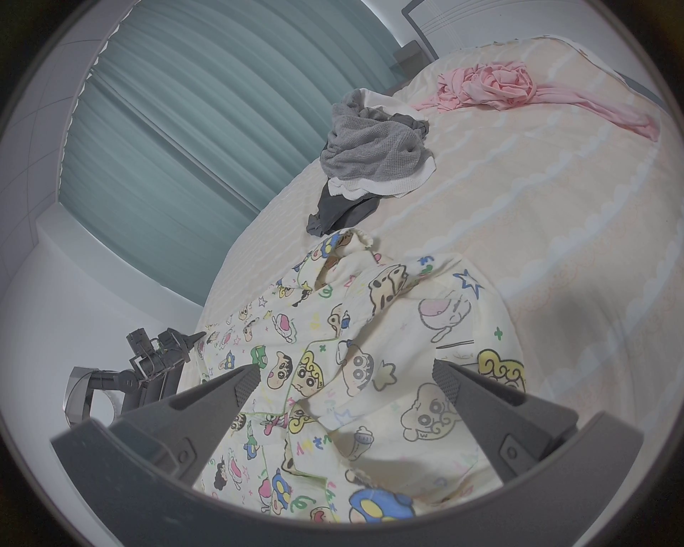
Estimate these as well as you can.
the spot at pixel <450, 296> distance from viewpoint: 0.135 m
the spot at pixel <224, 176> depth (from camera): 1.189 m
the spot at pixel <202, 275> range from camera: 1.773 m
distance from camera to the spot at pixel <312, 372>: 0.178 m
camera range to the spot at pixel <269, 157>: 1.178 m
the spot at pixel <267, 136> z-depth: 1.075 m
depth at the spot at pixel <430, 395>: 0.105 m
